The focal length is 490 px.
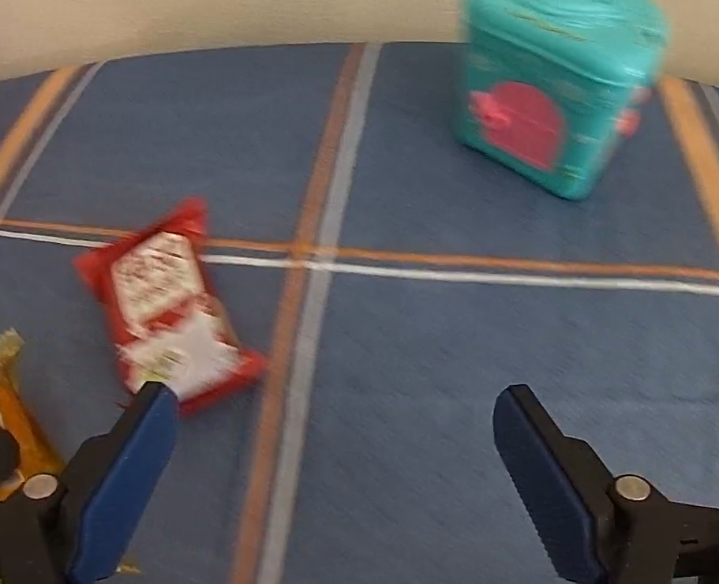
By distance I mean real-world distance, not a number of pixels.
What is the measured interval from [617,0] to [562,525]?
0.191 meters

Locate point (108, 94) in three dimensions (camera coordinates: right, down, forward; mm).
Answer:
(-165, -129, 270)

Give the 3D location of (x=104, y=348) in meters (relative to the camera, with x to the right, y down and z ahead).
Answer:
(-0.109, 0.026, 0.187)

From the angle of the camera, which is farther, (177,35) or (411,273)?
(177,35)

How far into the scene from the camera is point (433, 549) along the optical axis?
0.148 m

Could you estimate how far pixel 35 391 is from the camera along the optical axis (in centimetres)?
17.9

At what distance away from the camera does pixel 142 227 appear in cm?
21.4

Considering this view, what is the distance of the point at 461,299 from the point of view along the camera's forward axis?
0.189 m

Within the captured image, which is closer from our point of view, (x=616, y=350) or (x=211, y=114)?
(x=616, y=350)

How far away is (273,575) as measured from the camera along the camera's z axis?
147mm

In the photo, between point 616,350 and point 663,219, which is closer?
point 616,350

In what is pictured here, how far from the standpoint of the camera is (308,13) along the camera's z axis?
0.957 feet

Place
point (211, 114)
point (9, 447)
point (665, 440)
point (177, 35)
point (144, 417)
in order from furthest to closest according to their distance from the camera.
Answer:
point (177, 35) > point (211, 114) > point (665, 440) > point (9, 447) > point (144, 417)

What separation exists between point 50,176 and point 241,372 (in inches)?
7.25

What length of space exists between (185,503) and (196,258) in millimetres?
94

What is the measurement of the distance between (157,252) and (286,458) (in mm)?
94

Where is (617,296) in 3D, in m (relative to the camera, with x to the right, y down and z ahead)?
(0.109, 0.003, 0.185)

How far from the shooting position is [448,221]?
8.13 inches

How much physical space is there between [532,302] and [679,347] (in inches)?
2.75

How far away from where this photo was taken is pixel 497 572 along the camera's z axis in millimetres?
143

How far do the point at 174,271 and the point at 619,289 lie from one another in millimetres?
182

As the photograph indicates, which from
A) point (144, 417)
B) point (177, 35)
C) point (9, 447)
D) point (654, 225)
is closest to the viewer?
point (144, 417)

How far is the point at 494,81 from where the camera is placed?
183mm
